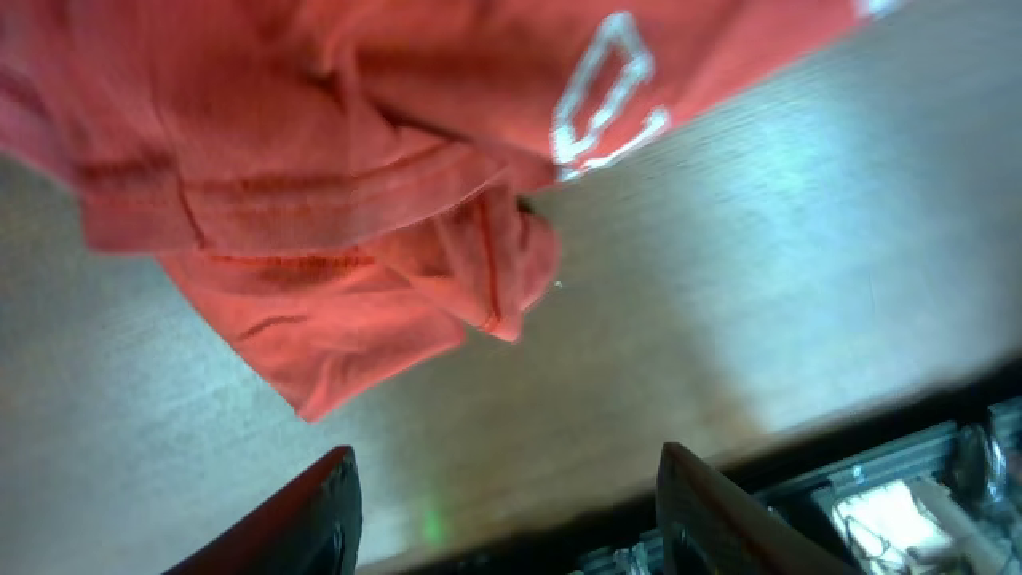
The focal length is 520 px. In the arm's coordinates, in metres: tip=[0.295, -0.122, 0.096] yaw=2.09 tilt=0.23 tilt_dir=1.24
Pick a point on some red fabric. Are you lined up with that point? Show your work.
Red fabric: pixel (374, 111)
Going straight down, the gripper lands at: (471, 250)
Gap right in the image ≈ -0.023 m
Gap up in the image ≈ 0.041 m
Image right, in the arm's axes = (cos(yaw), sin(yaw)) = (cos(2.09), sin(2.09)) = (-0.496, 0.868)
Image up, in the arm's axes = (-sin(yaw), cos(yaw)) = (-0.868, -0.496)
Move = gap right × image right + gap up × image up = -0.023 × (-0.496, 0.868) + 0.041 × (-0.868, -0.496) = (-0.024, -0.040) m
Target = tip + move = (0.295, -0.122) + (-0.024, -0.040) = (0.271, -0.162) m
Distance to move = √((-0.024)² + (-0.040)²) = 0.047 m
Lined up (within 0.02 m)? 0.047 ≥ 0.02, so no
